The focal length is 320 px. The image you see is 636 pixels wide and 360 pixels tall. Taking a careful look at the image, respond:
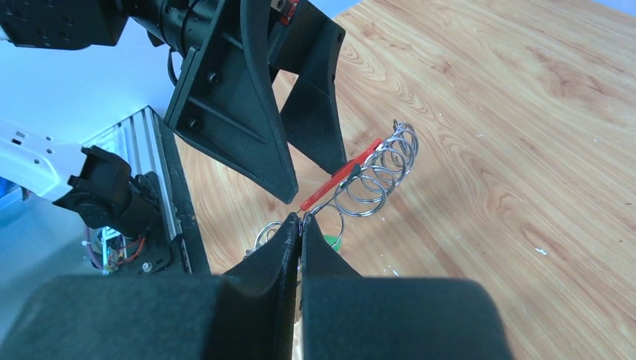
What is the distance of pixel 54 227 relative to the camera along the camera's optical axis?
23.20 inches

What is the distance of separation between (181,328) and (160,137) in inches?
27.29

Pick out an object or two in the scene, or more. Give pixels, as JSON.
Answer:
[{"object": "small rings", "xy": [375, 176]}]

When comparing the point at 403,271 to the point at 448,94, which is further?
the point at 448,94

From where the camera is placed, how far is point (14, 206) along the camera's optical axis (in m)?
0.658

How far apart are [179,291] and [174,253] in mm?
495

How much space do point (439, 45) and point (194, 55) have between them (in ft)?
1.639

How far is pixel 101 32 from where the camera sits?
22.2cm

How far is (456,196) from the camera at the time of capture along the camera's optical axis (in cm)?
39.9

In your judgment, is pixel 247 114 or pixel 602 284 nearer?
pixel 247 114

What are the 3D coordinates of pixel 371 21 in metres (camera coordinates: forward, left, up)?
(0.643, -0.113, 0.314)

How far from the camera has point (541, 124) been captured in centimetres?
41.7

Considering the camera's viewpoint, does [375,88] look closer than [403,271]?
No

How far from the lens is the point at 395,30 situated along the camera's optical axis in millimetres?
606

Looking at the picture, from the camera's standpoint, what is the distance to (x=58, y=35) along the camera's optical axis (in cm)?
22.3

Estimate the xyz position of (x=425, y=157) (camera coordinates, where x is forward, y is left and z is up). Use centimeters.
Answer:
(44.3, -15.2, 2.9)

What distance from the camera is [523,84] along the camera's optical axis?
0.459 metres

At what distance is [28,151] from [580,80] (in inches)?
27.17
